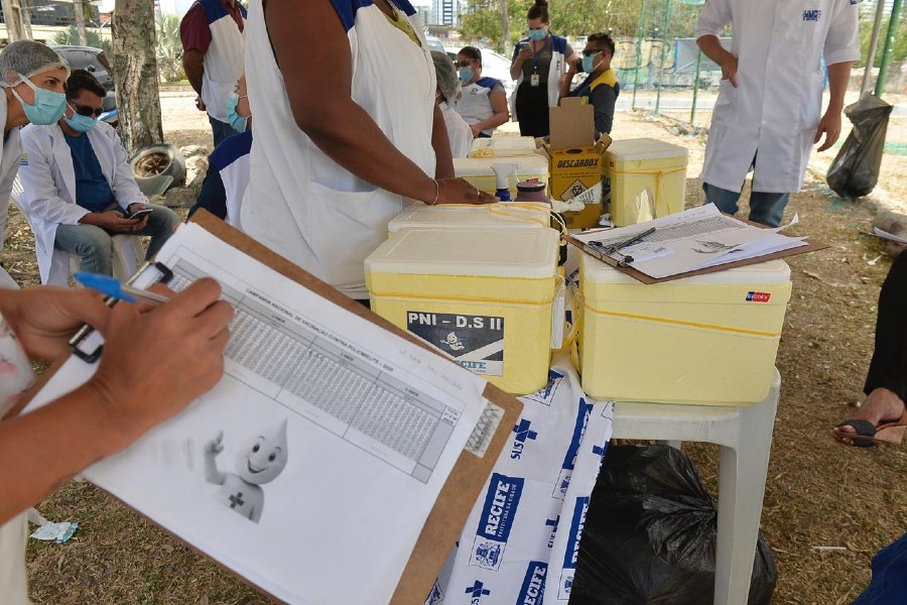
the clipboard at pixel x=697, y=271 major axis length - 12.1 in
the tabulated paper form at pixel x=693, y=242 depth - 42.1 in
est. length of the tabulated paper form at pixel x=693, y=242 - 11.5 in
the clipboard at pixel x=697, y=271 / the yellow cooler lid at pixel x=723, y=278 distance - 1.2 in
